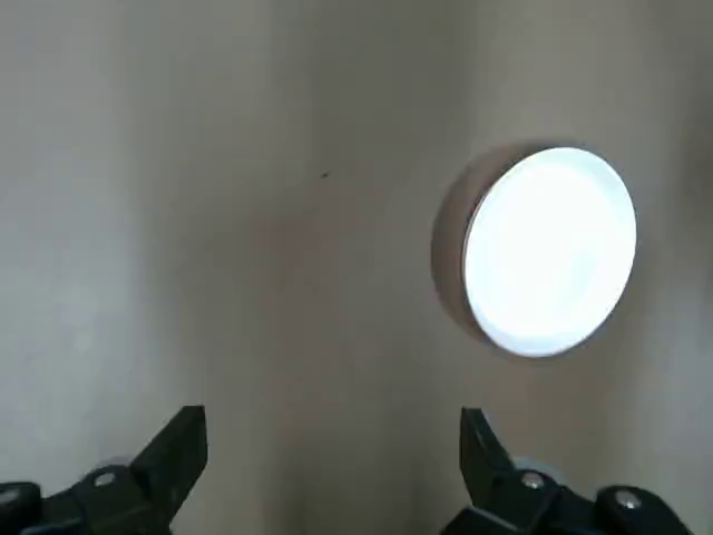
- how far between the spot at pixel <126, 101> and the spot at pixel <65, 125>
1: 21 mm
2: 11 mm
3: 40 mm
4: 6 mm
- 3
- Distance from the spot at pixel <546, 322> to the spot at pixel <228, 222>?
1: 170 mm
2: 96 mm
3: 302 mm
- 3
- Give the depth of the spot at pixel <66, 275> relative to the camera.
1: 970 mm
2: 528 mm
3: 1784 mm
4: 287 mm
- 4
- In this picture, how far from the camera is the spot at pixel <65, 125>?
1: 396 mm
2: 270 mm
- 2
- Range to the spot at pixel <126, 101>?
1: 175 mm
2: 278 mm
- 2
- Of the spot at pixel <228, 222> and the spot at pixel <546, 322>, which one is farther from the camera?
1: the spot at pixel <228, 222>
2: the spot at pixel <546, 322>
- 2
